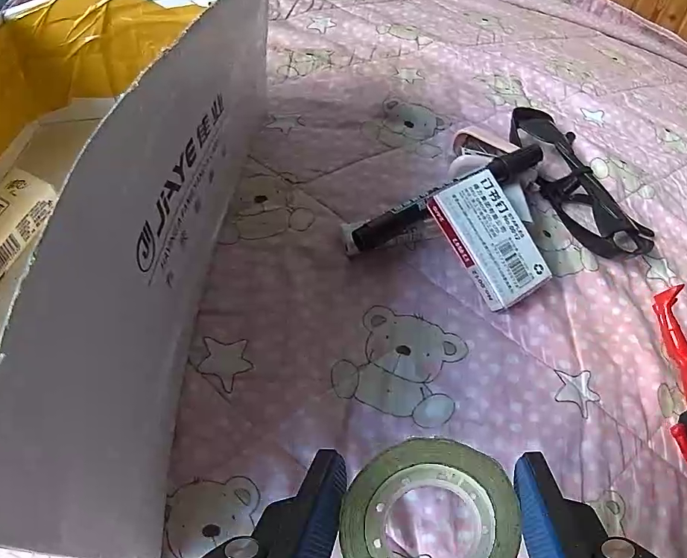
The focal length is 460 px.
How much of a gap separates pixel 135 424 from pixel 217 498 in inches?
2.10

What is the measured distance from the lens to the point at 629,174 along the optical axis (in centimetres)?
30.7

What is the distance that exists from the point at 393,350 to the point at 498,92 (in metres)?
0.27

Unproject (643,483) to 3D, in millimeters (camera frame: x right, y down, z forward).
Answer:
(148, 100, 175)

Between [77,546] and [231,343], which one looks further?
[231,343]

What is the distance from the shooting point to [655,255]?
10.45 inches

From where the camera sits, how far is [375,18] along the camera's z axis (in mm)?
442

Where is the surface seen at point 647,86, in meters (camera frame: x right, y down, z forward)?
(0.355, -0.256, 0.440)

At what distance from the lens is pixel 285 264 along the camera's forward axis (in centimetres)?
24.7

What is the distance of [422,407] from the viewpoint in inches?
7.92

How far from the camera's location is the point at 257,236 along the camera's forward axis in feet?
0.85

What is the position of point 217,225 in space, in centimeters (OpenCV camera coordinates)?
(-6.9, -3.0, 24.3)

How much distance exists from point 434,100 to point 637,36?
1.485ft

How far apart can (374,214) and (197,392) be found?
0.14 metres

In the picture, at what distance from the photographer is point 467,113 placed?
13.49 inches

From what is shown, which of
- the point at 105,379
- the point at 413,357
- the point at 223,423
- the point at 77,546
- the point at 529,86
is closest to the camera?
the point at 77,546

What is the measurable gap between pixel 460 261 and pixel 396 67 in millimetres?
221

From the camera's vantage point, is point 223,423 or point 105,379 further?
point 223,423

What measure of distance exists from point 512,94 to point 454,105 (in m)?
0.07

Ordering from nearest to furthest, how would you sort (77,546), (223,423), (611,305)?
(77,546) < (223,423) < (611,305)

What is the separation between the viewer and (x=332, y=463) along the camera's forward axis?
0.11 meters

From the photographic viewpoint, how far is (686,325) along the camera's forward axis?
234 millimetres
